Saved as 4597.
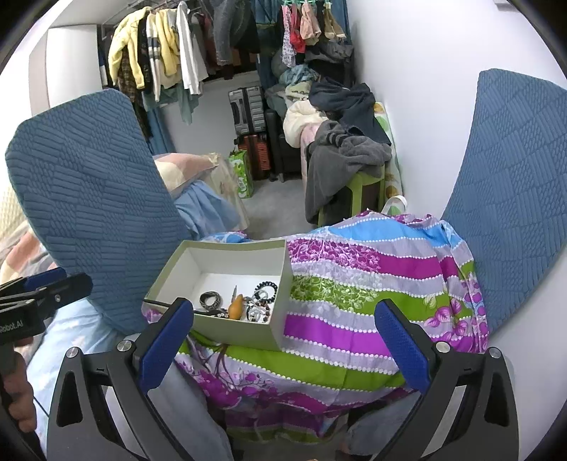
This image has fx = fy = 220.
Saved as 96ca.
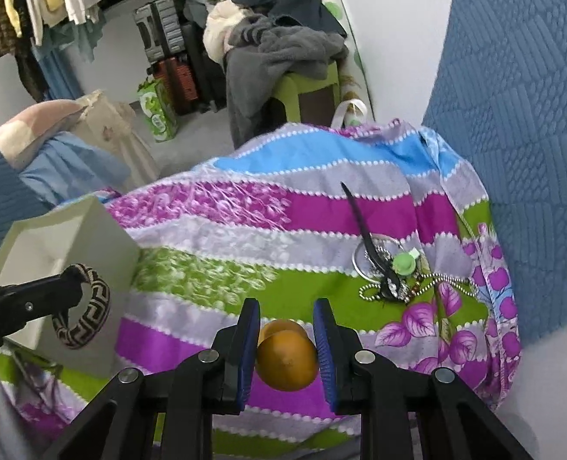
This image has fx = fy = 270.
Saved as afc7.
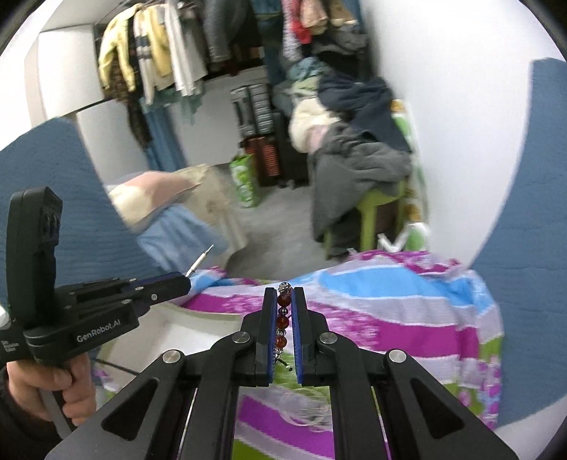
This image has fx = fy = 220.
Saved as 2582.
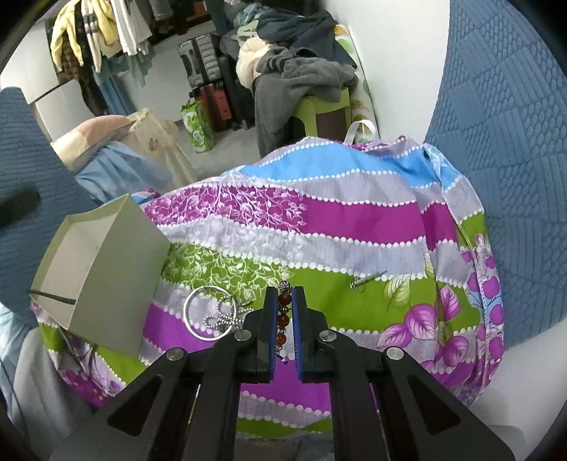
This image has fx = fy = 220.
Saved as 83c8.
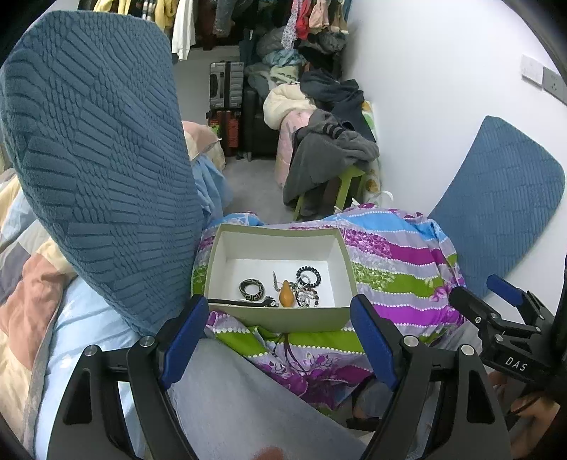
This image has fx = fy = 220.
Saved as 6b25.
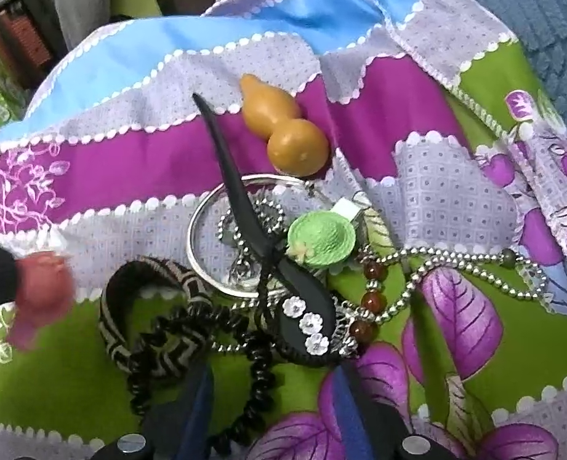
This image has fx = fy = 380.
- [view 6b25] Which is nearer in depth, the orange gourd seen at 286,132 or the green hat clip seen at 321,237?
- The green hat clip
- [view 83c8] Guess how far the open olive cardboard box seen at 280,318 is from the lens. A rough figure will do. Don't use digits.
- Thirty-three centimetres
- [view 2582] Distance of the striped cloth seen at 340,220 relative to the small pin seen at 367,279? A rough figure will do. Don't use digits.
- Nine centimetres
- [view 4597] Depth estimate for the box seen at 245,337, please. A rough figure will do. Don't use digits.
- Thirty-two centimetres
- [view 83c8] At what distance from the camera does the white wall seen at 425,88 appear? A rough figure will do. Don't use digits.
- Fifty-nine centimetres
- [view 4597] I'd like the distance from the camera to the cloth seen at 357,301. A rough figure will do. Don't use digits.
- Forty-one centimetres
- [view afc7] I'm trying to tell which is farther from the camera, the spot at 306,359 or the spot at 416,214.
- The spot at 416,214
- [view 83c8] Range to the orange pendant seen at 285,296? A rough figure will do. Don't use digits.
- Forty-two centimetres
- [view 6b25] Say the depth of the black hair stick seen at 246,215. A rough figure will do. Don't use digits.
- Fifteen centimetres
